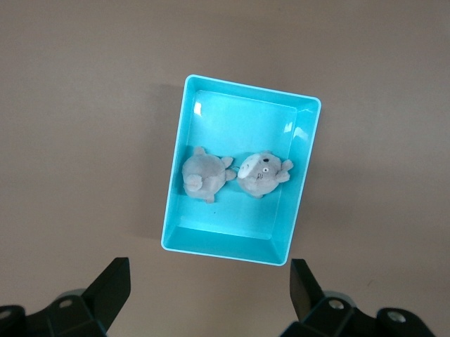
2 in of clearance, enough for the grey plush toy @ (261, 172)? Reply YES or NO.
NO
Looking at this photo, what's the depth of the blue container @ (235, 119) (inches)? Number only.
22.8
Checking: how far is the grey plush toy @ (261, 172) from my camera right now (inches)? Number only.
20.7
